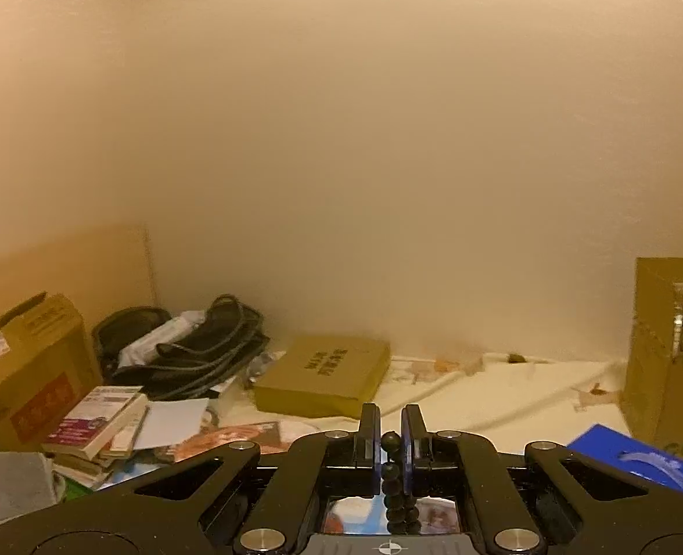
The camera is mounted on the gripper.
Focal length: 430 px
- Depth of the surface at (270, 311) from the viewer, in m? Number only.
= 1.495
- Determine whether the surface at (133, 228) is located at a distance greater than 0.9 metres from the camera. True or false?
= true
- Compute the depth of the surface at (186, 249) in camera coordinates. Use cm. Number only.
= 153.9
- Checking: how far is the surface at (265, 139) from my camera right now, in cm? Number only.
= 135.6
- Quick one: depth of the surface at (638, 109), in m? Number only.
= 0.979
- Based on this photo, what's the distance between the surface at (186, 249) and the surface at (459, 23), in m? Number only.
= 1.196
